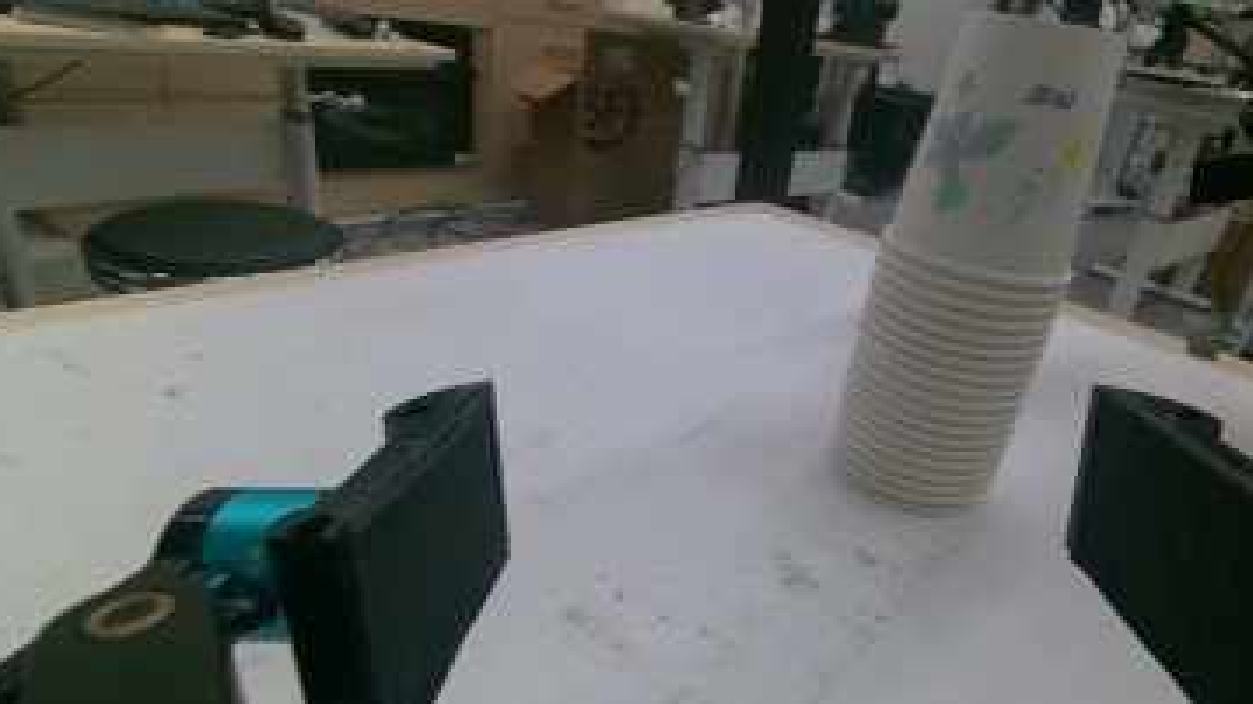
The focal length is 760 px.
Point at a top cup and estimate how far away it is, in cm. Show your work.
Position in the image: (992, 201)
Edge pixels: (930, 120), (1092, 162)
Size in the image = sqrt((1092 - 930)^2 + (162 - 120)^2) = 167 px
Actual size: about 5.6 cm
Distance from the camera = focal length * actual size / size in the image = 760 * 5.6 / 167 = 25.5 cm
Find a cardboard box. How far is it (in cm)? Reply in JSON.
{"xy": [603, 110], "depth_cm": 247.9}
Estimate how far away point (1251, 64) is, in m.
1.321
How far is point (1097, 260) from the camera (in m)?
3.436
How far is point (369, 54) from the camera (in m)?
1.385
